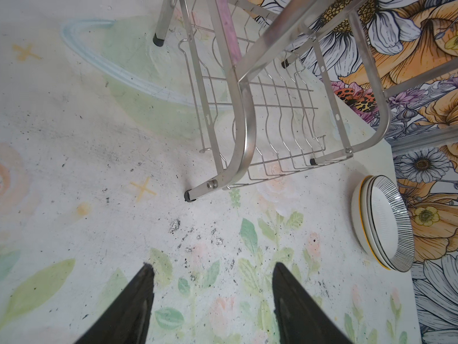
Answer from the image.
Input: My fingers vs the dish rack at pixel <275, 147>: how far apart, left to right?
(a) right by 12.6 cm (b) left by 12.6 cm
Output: (a) right by 12.6 cm
Input: Is the dish rack at pixel <275, 147> beyond where the jaws end up after a 62 cm advance along their pointing direction?
(a) Yes (b) No
Output: (b) No
